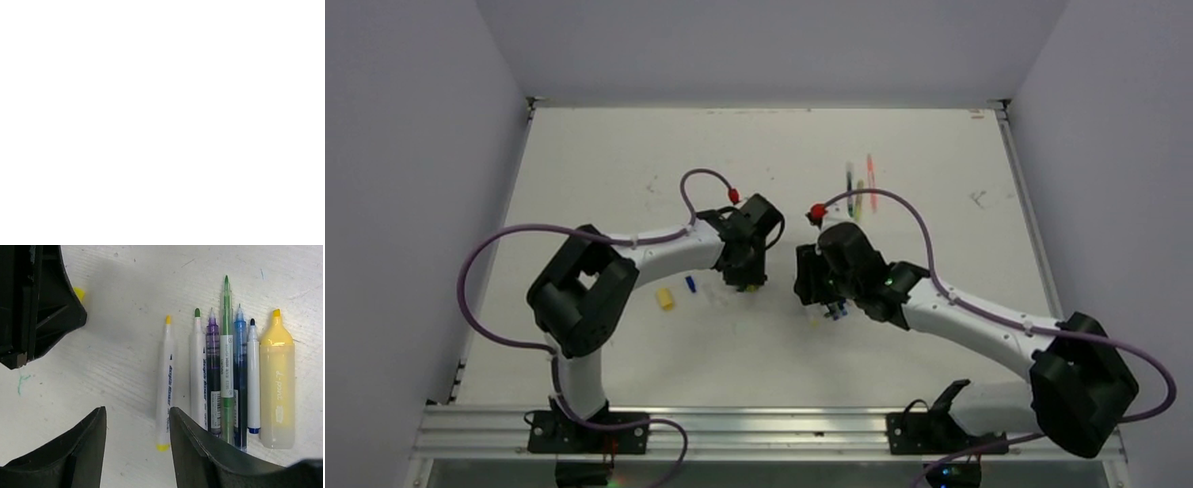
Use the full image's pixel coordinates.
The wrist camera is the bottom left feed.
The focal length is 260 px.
### The stubby yellow highlighter at 277,386 — how long is it? Answer in a sentence.
In the real world, the longest dimension of the stubby yellow highlighter at 277,386 is about 10.7 cm.

